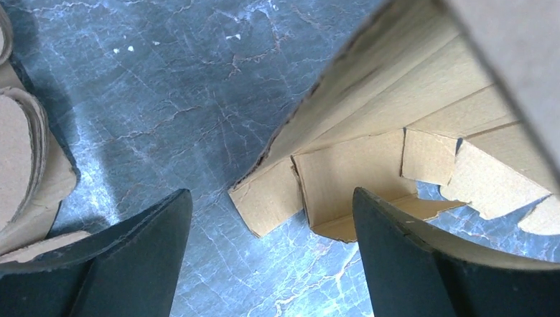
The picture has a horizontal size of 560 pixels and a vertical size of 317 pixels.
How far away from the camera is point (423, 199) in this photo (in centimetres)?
25.0

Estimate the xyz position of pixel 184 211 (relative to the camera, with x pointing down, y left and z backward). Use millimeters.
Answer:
(23, 42, -134)

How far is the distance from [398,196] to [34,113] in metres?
0.224

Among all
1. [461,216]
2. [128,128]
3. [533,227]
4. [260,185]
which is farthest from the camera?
[533,227]

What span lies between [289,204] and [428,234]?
0.124 m

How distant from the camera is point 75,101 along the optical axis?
0.157 metres

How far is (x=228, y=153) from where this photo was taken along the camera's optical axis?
0.189 meters

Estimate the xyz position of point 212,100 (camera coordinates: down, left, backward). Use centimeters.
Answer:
(-3.4, 4.0, -18.3)

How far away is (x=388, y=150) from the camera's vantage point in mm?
227

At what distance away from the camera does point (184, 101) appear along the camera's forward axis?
177 mm

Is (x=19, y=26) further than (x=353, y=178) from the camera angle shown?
No

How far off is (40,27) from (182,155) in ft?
0.305

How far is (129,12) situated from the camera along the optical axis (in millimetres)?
163

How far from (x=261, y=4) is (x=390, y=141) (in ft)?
0.422

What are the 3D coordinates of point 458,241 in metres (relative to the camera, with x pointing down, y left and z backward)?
(0.023, -0.048, -0.085)

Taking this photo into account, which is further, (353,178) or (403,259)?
(353,178)

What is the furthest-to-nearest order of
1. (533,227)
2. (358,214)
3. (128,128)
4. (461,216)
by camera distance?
(533,227) → (461,216) → (128,128) → (358,214)

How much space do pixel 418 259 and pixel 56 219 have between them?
0.170 m

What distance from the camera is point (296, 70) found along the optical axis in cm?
20.2

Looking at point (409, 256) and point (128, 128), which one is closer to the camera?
point (409, 256)

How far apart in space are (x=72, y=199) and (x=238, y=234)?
94 millimetres

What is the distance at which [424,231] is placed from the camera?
0.092 m

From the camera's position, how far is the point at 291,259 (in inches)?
8.33
